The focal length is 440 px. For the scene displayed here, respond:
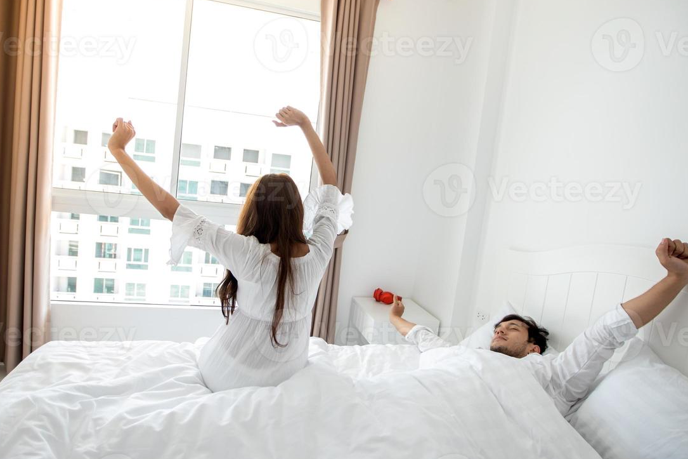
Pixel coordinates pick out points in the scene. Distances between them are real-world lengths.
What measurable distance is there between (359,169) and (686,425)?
6.43 ft

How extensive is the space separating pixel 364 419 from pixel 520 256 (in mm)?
1257

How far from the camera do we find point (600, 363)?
1.45 meters

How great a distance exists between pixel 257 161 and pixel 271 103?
1.23 feet

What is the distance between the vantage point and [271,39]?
2634 mm

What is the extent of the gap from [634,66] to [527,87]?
59 cm

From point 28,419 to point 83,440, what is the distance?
0.14 metres

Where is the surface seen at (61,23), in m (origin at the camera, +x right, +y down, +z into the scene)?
(-1.46, -1.07, 2.17)

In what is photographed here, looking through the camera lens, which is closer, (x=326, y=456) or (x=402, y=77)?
(x=326, y=456)

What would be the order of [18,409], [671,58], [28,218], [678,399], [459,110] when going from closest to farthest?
1. [18,409]
2. [678,399]
3. [671,58]
4. [28,218]
5. [459,110]

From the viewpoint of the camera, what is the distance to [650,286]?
1.49 meters

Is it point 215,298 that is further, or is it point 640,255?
point 215,298

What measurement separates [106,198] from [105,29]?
0.95 metres

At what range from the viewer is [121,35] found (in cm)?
241

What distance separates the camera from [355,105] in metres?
2.59

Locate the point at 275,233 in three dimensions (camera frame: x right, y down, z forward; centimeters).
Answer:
(-22, 1, 140)

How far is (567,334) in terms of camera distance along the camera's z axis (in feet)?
5.86

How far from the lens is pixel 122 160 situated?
1367 millimetres

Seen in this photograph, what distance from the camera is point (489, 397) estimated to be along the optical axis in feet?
4.25

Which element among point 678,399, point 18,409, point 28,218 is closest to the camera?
point 18,409

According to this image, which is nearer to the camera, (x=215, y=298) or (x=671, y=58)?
(x=671, y=58)

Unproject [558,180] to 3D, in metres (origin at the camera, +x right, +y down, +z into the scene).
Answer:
(0.92, -0.21, 1.94)

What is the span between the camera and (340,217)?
1.73m
